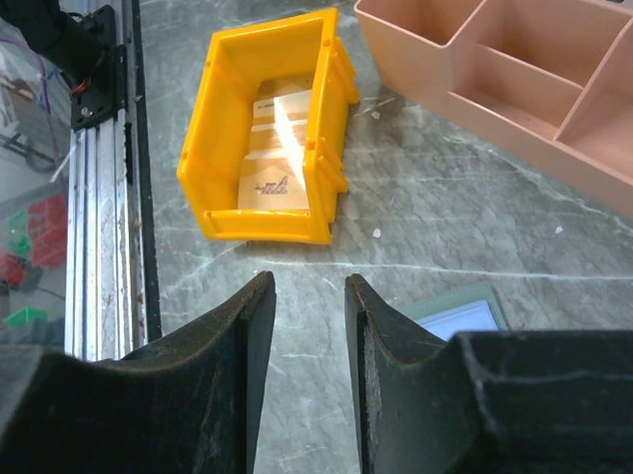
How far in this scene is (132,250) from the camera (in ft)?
1.38

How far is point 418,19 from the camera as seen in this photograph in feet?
1.07

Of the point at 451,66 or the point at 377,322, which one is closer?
the point at 377,322

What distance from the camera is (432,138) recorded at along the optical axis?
32.7 cm

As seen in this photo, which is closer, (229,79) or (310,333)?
(310,333)

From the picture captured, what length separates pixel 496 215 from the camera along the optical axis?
29.0cm

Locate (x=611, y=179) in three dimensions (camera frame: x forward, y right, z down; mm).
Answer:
(234, 181, -35)

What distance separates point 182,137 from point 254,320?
375 millimetres

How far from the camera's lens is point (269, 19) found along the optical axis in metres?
0.44

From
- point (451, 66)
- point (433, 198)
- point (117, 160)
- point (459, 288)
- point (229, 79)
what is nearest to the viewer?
point (451, 66)

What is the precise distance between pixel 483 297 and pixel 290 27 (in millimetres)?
260

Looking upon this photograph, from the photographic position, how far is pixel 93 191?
47.0 centimetres

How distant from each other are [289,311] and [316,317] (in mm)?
26

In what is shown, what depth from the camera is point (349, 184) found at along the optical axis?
34.3 centimetres

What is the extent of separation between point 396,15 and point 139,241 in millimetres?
332

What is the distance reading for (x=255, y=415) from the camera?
117 millimetres

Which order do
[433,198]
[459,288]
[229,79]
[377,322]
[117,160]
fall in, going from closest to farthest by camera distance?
[377,322] → [459,288] → [433,198] → [229,79] → [117,160]

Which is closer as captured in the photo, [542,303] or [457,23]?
[542,303]

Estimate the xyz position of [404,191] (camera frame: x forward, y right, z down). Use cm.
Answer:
(32.3, 7.3, -3.8)

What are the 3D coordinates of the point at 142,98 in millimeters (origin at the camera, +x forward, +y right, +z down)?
(490, -218, -173)

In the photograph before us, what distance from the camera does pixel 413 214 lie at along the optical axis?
1.032 feet

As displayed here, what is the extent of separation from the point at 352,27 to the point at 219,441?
408 millimetres

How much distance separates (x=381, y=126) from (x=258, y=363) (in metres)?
0.28
